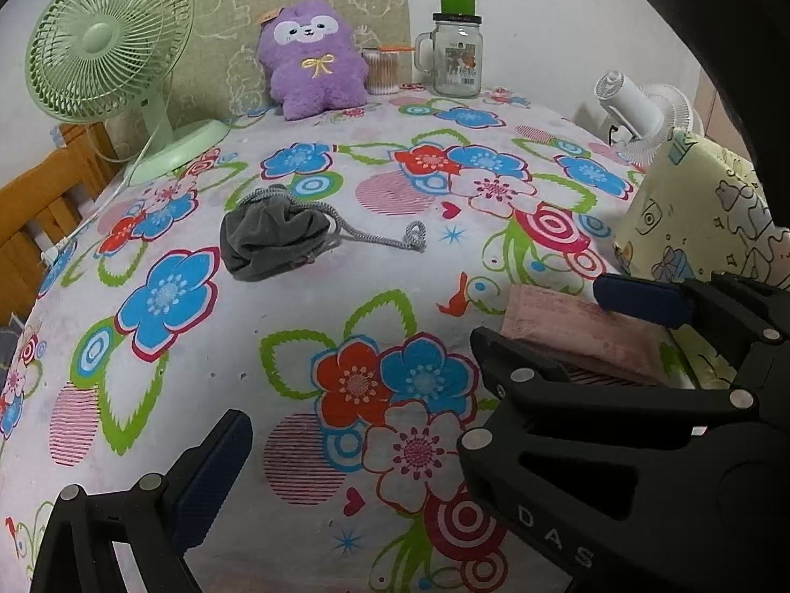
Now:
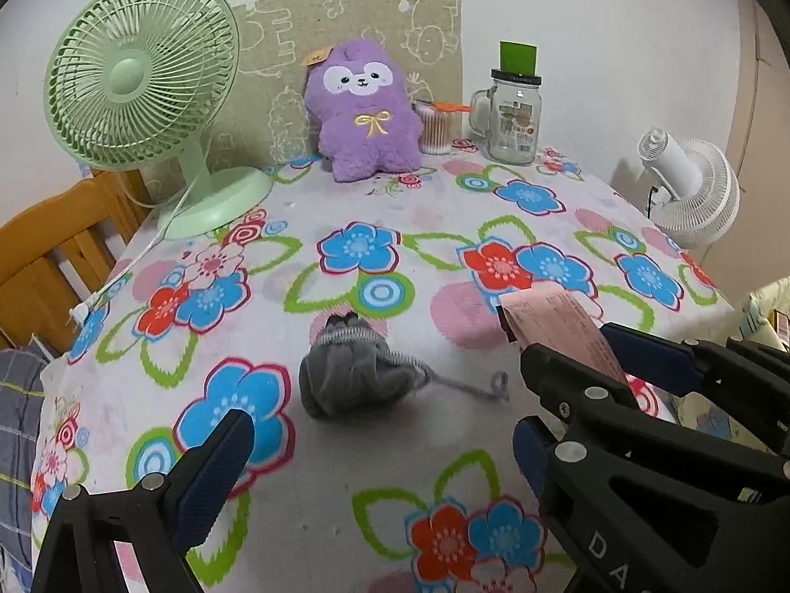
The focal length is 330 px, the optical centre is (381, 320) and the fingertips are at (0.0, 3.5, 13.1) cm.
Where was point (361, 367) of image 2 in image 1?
[271, 212]
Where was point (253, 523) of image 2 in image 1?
[167, 379]
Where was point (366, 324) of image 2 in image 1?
[285, 191]
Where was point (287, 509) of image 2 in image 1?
[199, 360]
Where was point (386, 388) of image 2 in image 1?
[293, 226]
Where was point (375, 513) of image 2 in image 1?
[282, 354]
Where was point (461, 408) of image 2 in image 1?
[378, 258]
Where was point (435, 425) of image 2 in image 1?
[350, 273]
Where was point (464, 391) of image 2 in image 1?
[382, 244]
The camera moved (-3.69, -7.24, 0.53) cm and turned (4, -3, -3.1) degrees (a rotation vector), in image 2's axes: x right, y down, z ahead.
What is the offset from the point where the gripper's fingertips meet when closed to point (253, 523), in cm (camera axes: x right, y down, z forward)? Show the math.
Same point in image 1: (167, 379)
Lens distortion: too large to triangulate
Estimated depth ≈ 14.1 cm
Right of the camera ≈ -6.8 cm
Down from the camera ≈ 10.7 cm
From the fingertips = (right, down, depth) - fingertips = (-6.8, 10.7, 14.1) - (0.0, 3.5, 13.1) = (-6.8, 7.2, 1.0) cm
Is that point where the fingertips would close? no
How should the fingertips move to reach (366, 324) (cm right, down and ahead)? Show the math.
Same point in image 1: (285, 191)
Lens distortion: too large to triangulate
Estimated depth ≈ 18.8 cm
Right of the camera = (x - centre x) * depth / focal length = (366 - 381) * 18.8 / 330 = -0.9 cm
Down from the camera = (y - centre y) * depth / focal length = (324 - 320) * 18.8 / 330 = 0.2 cm
From the fingertips = (right, down, depth) - fingertips = (-0.9, 0.2, 18.8) - (0.0, 3.5, 13.1) = (-0.9, -3.3, 5.7) cm
Is that point where the fingertips would close? no
